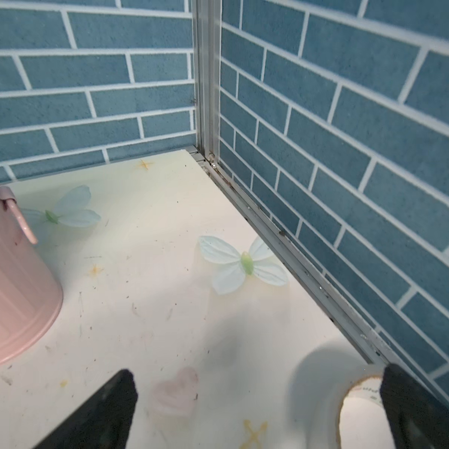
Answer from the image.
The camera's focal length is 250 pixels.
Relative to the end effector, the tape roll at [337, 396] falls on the right.
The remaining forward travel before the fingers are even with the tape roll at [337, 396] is 0.049 m.
